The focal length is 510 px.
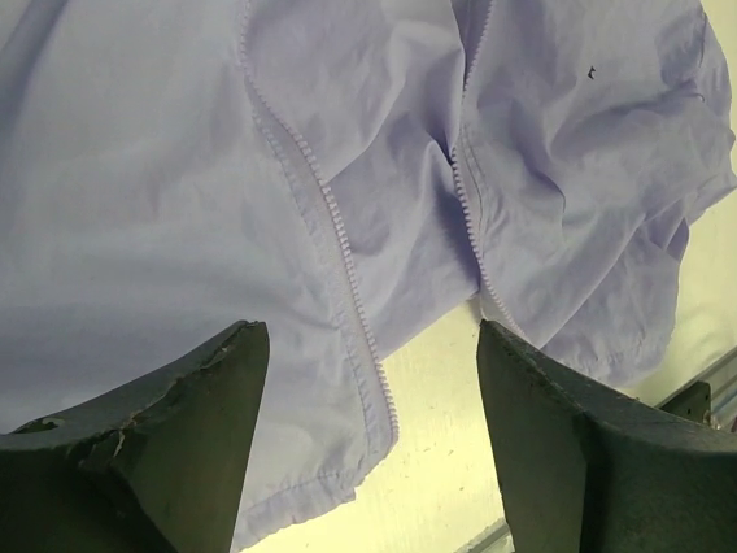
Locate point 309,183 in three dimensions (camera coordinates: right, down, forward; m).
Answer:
(-0.024, -0.038, 0.211)

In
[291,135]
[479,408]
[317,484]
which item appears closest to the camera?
[291,135]

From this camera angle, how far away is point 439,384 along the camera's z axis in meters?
0.299

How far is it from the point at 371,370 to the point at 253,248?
0.085 m

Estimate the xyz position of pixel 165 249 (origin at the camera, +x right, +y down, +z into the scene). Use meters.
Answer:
(-0.073, -0.010, 0.182)

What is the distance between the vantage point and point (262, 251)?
20.2cm

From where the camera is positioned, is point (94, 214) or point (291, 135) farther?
point (291, 135)

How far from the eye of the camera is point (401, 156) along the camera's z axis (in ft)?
0.772

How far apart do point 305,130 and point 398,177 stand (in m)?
0.050

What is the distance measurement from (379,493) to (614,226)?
21.6 cm

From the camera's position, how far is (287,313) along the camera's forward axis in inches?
8.37

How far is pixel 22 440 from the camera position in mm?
59

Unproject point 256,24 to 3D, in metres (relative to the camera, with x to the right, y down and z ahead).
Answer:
(-0.044, -0.098, 0.195)

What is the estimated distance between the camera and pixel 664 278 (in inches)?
14.00

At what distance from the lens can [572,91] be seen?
11.83 inches

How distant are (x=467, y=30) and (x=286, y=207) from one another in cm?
14.5

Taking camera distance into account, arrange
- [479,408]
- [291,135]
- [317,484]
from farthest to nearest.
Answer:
[479,408] → [317,484] → [291,135]

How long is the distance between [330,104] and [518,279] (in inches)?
6.15

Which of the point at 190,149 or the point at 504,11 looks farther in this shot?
the point at 504,11

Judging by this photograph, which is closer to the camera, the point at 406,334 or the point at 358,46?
the point at 358,46

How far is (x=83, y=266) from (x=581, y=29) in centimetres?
30.5

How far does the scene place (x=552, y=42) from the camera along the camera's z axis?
29.2cm

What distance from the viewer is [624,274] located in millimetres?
332
